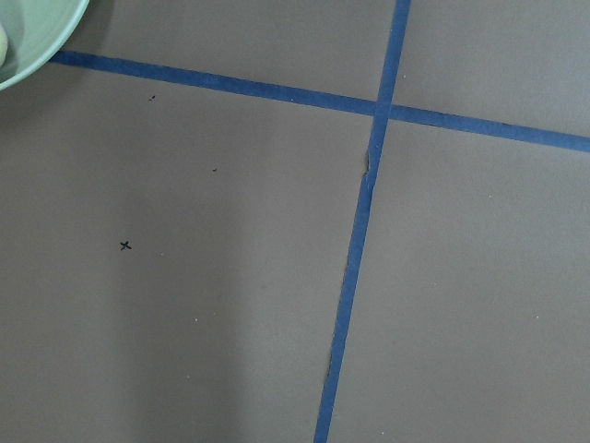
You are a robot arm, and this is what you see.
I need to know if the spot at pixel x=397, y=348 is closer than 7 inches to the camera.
No.
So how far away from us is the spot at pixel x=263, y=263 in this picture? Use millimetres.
Approximately 312 millimetres.
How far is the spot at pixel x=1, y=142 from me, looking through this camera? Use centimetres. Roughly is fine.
Approximately 30 centimetres.
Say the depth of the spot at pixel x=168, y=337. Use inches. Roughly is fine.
Approximately 13 inches.
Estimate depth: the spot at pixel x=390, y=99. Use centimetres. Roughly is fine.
Approximately 30 centimetres.
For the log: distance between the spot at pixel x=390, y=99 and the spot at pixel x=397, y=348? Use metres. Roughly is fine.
Approximately 0.18 metres.
